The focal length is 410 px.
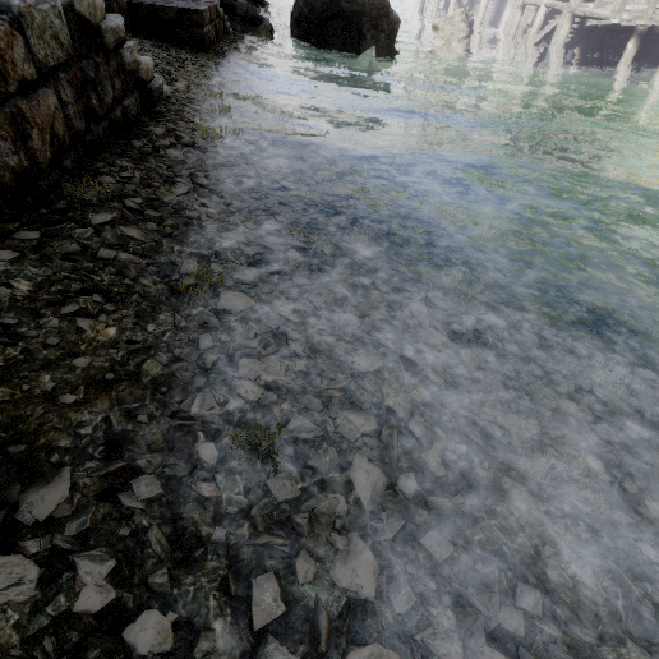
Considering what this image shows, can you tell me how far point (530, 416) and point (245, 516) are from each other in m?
2.25

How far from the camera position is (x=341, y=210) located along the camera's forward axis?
5.23 m

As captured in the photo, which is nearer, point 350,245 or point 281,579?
point 281,579

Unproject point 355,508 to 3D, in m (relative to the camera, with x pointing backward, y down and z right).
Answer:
(-2.14, 0.94, 0.13)

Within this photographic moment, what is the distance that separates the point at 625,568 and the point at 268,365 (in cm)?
232

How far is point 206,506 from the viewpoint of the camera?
6.26 ft

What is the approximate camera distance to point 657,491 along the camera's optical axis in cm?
292

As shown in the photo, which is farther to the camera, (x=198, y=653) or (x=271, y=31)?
(x=271, y=31)

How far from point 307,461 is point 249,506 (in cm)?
42

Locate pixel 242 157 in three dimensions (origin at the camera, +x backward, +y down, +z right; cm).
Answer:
(-593, -252, -130)

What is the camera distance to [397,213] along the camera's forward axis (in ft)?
19.1

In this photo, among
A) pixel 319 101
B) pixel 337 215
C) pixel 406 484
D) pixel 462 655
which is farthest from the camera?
pixel 319 101

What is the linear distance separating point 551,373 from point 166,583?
3261mm

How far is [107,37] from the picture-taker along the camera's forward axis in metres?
4.78

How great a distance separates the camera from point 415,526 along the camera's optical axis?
2172 mm

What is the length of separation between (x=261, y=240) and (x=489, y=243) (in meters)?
3.34

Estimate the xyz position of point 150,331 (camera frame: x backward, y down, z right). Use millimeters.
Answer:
(-2675, 14, -1218)

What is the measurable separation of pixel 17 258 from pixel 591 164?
11.4 meters

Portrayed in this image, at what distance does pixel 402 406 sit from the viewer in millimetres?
2777

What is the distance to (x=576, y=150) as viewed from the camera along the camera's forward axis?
427 inches

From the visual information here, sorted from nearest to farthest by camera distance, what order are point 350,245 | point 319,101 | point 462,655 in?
point 462,655, point 350,245, point 319,101

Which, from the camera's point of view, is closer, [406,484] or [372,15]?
[406,484]

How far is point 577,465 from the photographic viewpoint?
8.79ft
